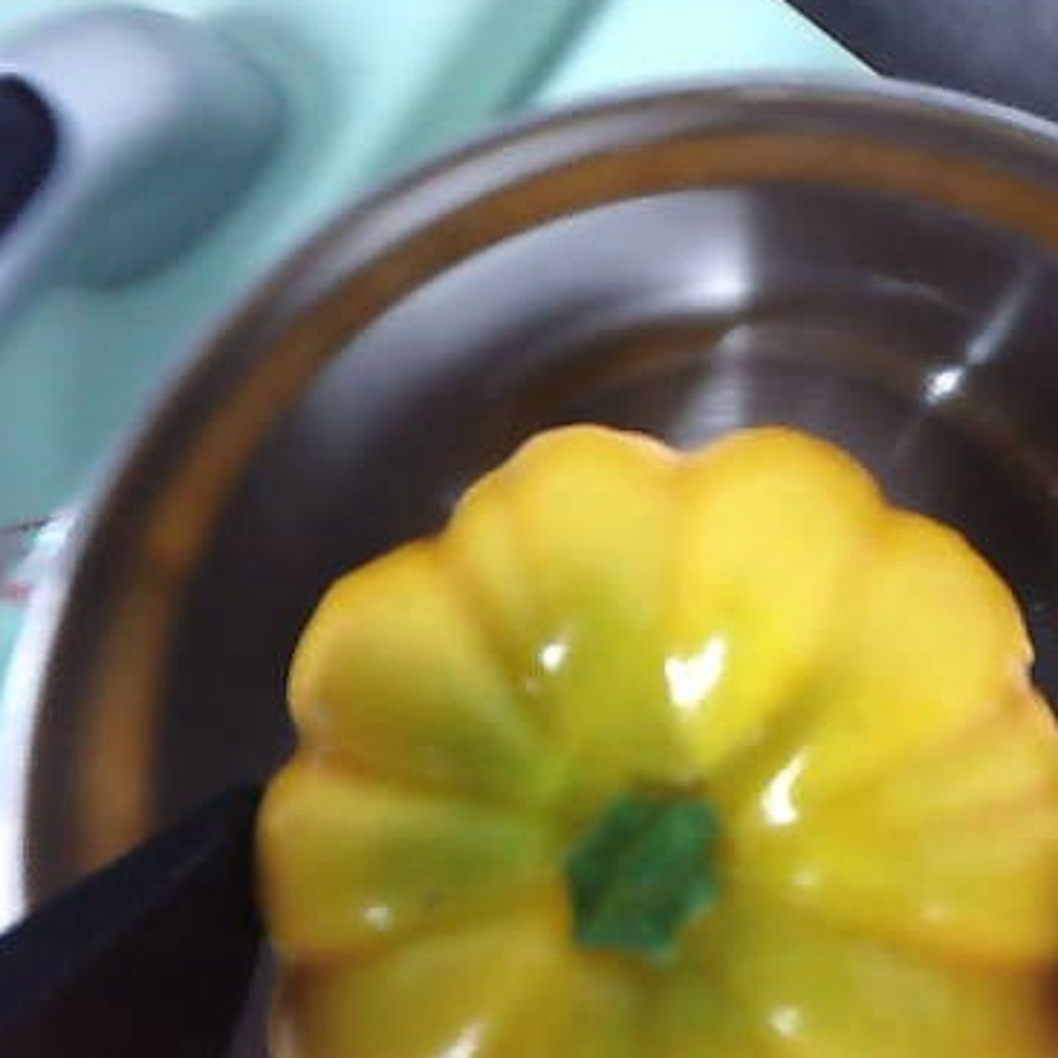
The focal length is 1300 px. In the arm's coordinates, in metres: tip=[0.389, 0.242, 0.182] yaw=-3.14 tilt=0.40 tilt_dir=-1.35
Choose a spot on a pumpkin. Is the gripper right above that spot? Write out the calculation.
Pumpkin: at (677, 981)
Going straight down, the gripper lands at: (674, 823)
Error right in the picture ≈ 0.003 m
Error up in the picture ≈ -0.005 m
Picture right, in the arm's axes = (cos(yaw), sin(yaw)) = (cos(-3.14), sin(-3.14)) = (-1.000, -0.002)
Picture up, in the arm's axes = (-sin(yaw), cos(yaw)) = (0.002, -1.000)
Move = error right × picture right + error up × picture up = 0.003 × (-1.000, -0.002) + (-0.005) × (0.002, -1.000) = (-0.003, 0.005) m
Goal = tip + move = (0.389, 0.242) + (-0.003, 0.005) = (0.386, 0.247) m
Length of the move = √((-0.003)² + 0.005²) = 0.006 m
Lined up (within 0.02 m)? 0.006 < 0.02, so yes
